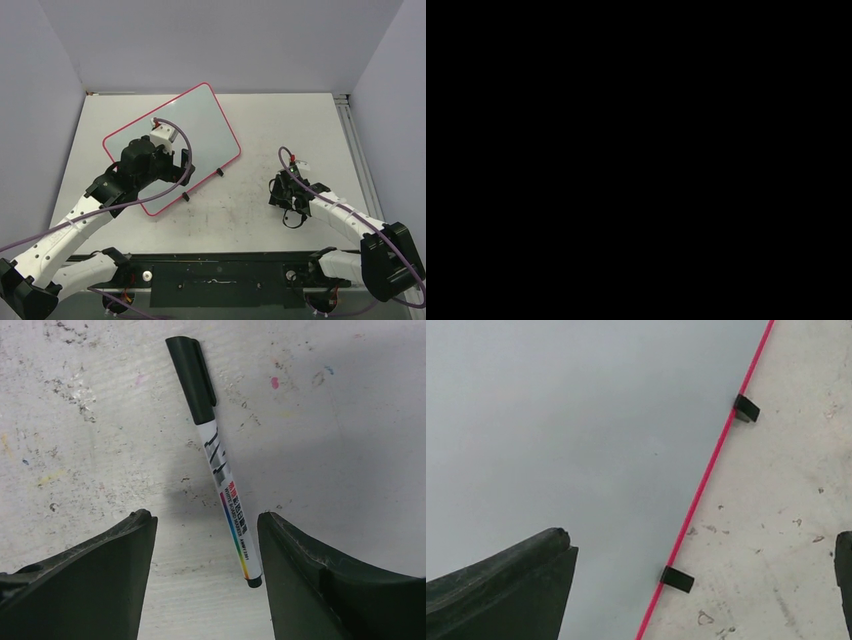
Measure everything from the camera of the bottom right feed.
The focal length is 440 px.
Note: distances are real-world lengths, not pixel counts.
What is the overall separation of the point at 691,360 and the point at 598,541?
0.605 ft

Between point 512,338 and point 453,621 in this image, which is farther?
point 512,338

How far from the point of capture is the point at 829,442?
39.2cm

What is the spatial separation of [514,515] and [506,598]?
28.4 cm

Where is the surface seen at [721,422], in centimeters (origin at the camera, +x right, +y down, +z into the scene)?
(7.6, -5.3, 39.8)

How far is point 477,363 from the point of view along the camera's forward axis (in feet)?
1.36

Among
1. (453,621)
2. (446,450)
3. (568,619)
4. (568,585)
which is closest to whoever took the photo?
(453,621)

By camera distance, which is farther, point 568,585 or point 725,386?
point 725,386

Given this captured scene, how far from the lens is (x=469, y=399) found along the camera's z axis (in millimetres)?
408

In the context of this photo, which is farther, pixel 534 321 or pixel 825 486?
pixel 534 321

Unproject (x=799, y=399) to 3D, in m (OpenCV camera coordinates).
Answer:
(0.151, -0.076, 0.402)

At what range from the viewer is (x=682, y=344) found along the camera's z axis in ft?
1.37

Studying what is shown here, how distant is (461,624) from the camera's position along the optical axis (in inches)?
3.62

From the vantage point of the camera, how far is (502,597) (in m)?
0.11

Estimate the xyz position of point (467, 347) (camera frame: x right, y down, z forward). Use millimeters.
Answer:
(-147, -116, 420)

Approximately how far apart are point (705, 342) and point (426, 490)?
0.893 ft

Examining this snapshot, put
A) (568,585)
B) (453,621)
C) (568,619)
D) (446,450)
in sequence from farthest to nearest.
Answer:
(446,450) > (568,619) > (568,585) > (453,621)

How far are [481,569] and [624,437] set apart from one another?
0.29 m

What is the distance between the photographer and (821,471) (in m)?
0.39

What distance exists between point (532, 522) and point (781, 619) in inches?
8.75

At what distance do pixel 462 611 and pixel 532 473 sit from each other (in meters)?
0.30

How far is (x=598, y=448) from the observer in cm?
39.5

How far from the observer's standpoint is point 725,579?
1.203ft
